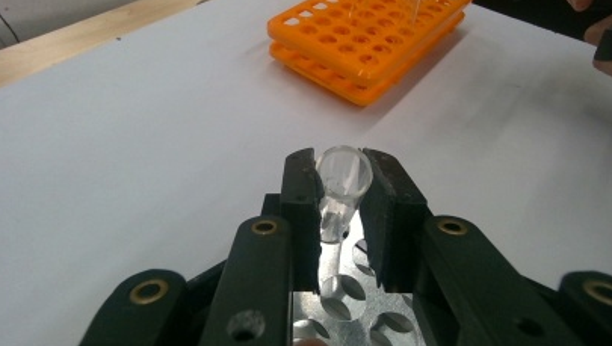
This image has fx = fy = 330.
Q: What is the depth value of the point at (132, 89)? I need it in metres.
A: It's roughly 0.311 metres from the lens.
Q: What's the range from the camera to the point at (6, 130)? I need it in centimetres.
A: 26.9 centimetres.
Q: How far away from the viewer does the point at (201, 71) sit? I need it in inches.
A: Looks like 13.2 inches.
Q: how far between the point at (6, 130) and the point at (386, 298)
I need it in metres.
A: It's about 0.323 metres.
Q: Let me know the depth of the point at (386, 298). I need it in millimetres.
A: It's roughly 133 millimetres from the lens.
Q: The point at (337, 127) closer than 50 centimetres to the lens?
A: Yes.
